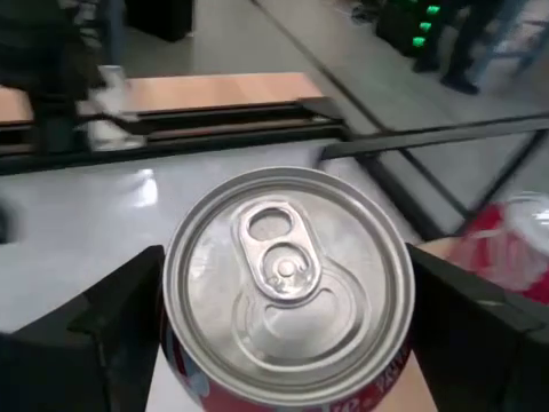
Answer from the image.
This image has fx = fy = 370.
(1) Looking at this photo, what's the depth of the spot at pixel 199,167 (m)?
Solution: 0.45
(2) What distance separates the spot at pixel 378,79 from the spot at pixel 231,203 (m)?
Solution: 2.76
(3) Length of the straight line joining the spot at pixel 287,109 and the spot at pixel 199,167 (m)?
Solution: 0.17
